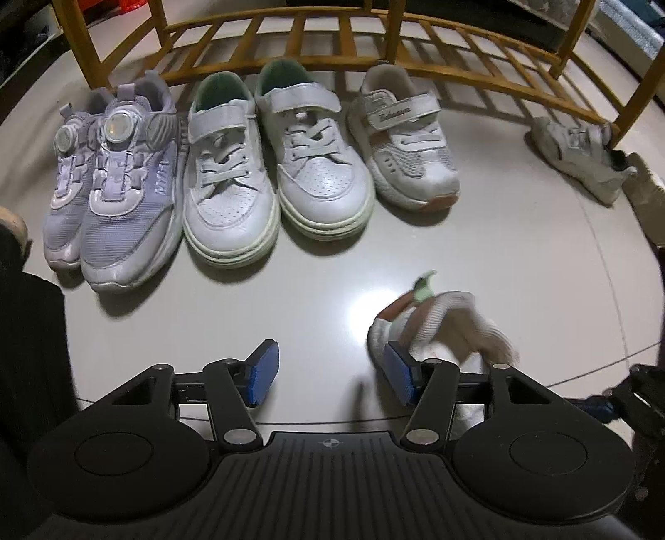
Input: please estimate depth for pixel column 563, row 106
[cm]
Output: 28.7 centimeters
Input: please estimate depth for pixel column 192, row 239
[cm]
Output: 21.4 centimeters
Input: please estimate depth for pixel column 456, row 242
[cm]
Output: 24.7 centimeters
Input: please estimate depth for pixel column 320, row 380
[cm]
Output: 20.2 centimeters
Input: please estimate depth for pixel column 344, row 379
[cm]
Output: 20.3 centimeters
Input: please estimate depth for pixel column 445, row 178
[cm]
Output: 22.5 centimeters
